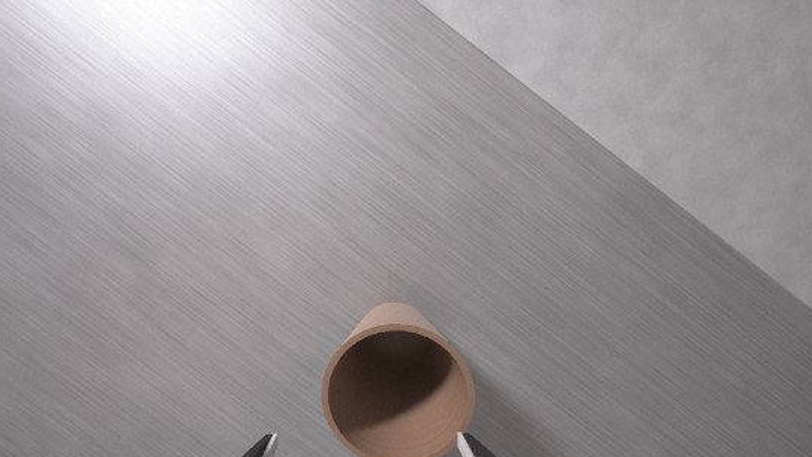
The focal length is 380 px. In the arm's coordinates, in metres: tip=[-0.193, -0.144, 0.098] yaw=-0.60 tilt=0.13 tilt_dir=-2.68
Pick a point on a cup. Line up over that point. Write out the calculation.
Cup: at (397, 390)
Where the gripper would land: (374, 362)
Error right in the picture ≈ 0.015 m
Error up in the picture ≈ -0.007 m
Picture right, in the arm's axes = (cos(yaw), sin(yaw)) = (cos(-0.60), sin(-0.60)) = (0.825, -0.565)
Picture up, in the arm's axes = (-sin(yaw), cos(yaw)) = (0.565, 0.825)
Move = error right × picture right + error up × picture up = 0.015 × (0.825, -0.565) + (-0.007) × (0.565, 0.825) = (0.008, -0.014) m
New position = tip + move = (-0.193, -0.144) + (0.008, -0.014) = (-0.185, -0.158) m
Length of the move = √(0.008² + (-0.014)²) = 0.016 m
Already lined up (within 0.02 m)? 0.016 < 0.02, so yes
